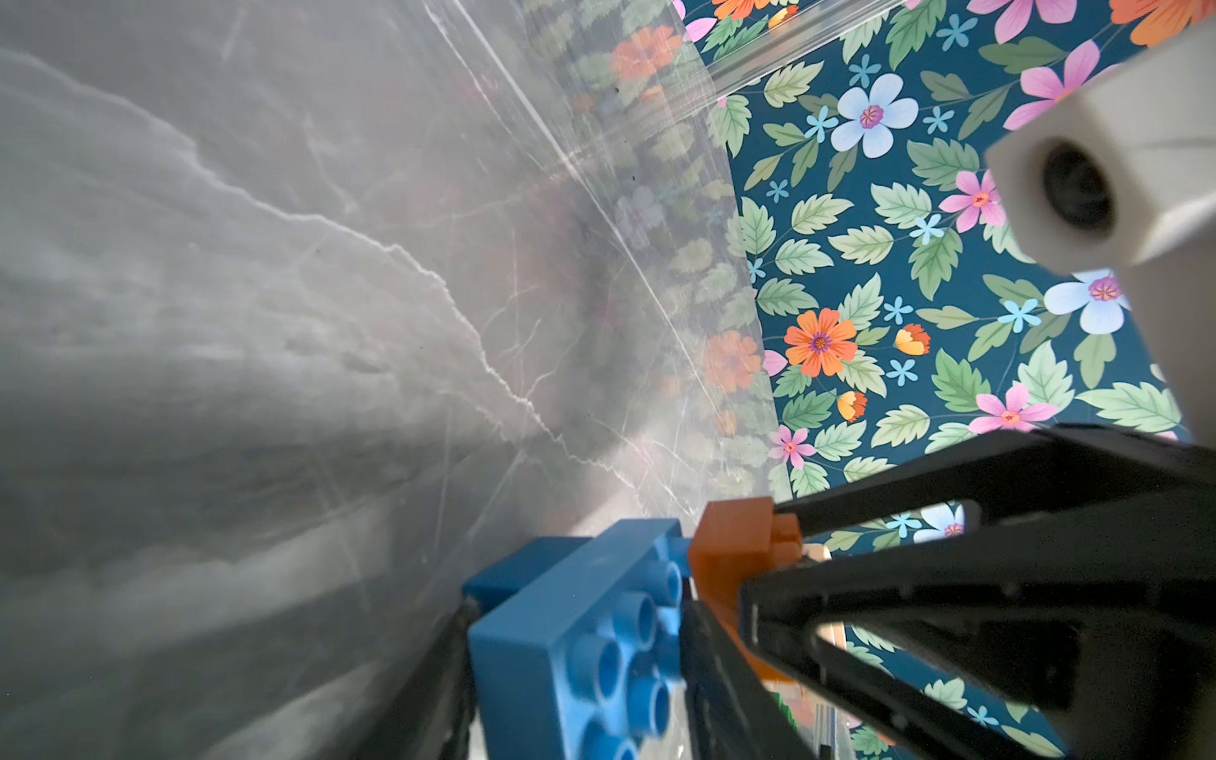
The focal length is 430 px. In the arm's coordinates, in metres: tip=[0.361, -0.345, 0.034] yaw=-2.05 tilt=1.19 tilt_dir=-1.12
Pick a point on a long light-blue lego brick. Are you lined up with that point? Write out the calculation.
Long light-blue lego brick: pixel (577, 631)
Where the gripper would land if lowered vertically: (588, 623)
Offset right in the picture: about -0.024 m
Offset up in the picture: about 0.003 m
Picture right, in the arm's axes = (cos(yaw), sin(yaw)) = (cos(-2.05), sin(-2.05)) = (-0.461, -0.887)
Picture up, in the arm's axes = (-sin(yaw), cos(yaw)) = (0.887, -0.461)
Move = offset right * picture right + offset up * picture up = -0.024 * (-0.461, -0.887) + 0.003 * (0.887, -0.461) = (0.014, 0.020) m
Target = tip + move = (0.361, -0.345) + (0.014, 0.020) = (0.375, -0.325) m
Length of the move = sqrt(0.014^2 + 0.020^2) = 0.024 m
Lined up (within 0.02 m)? 0.024 >= 0.02, so no
